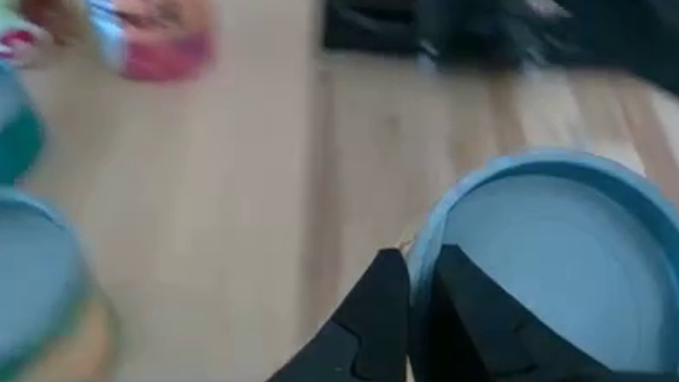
The blue-rimmed can near (x=572, y=280) appears at a camera distance of 12 cm.
The spot at (x=206, y=14) is at a depth of 29 cm.
The distance of the blue-rimmed can near (x=572, y=280) from the spot at (x=318, y=248) is about 30 cm.
The front-to-back separation from the spot at (x=403, y=313) back to the spot at (x=177, y=101) is 21 cm.
Measured from the camera, the farther of the spot at (x=209, y=358) and the spot at (x=486, y=192) is the spot at (x=209, y=358).
The segment joining the spot at (x=177, y=101) and the spot at (x=206, y=14) has a length of 5 cm.
